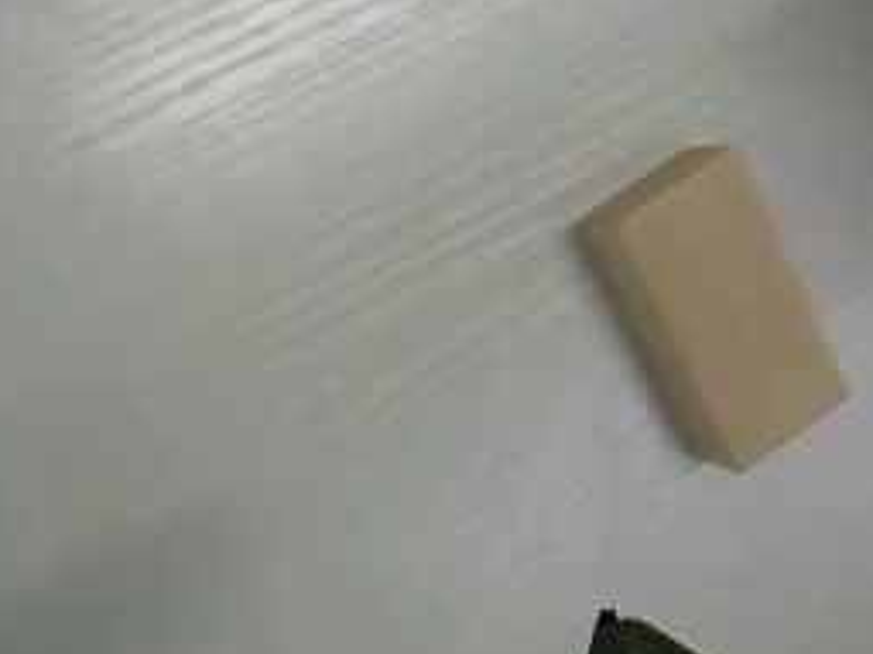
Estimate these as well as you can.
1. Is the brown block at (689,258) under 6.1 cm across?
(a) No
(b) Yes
b
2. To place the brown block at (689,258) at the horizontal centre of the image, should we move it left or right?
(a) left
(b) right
a
